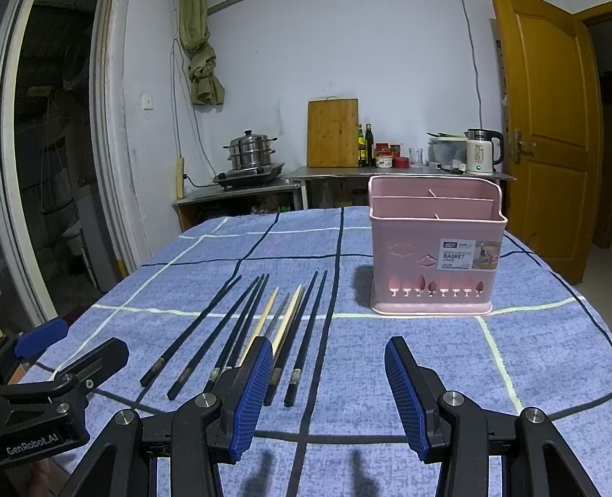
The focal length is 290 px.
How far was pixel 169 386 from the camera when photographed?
227 millimetres

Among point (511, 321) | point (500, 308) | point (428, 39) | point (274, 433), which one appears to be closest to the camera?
point (274, 433)

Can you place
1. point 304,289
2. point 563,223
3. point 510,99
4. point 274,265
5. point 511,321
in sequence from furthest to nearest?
point 563,223 → point 510,99 → point 274,265 → point 304,289 → point 511,321

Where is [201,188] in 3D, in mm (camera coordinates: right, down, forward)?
(-652, -381, 1678)

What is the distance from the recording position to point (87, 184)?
4.873ft

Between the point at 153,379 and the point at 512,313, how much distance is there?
39.3 centimetres

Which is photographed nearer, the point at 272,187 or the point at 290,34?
the point at 272,187

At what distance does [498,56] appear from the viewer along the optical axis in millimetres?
1246

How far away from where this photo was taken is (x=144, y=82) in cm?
113.9

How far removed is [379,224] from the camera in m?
0.271

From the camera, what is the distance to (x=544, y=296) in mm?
269

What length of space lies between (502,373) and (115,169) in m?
1.527

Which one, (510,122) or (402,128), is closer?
(510,122)

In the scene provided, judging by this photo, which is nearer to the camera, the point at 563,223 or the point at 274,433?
the point at 274,433

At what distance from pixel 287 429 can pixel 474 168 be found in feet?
4.673

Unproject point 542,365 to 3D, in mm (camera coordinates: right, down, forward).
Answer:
(217, 103, 180)

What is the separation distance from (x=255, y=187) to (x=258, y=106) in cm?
68.6

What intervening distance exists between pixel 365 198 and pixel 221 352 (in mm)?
1519

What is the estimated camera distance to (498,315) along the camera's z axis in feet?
0.850

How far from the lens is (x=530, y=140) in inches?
44.23

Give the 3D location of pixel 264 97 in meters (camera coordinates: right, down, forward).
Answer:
(-0.280, -0.986, 1.666)

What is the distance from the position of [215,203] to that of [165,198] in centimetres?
30.7

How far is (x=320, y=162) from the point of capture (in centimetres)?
170.5
